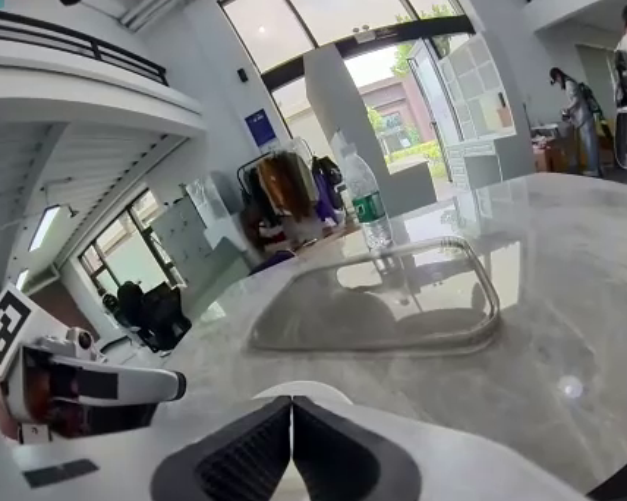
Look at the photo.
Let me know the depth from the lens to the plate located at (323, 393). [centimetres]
Its depth is about 19 cm.
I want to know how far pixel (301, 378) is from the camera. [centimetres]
Looks like 23 cm.
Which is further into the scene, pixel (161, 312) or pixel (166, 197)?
Pixel (166, 197) lies farther out.
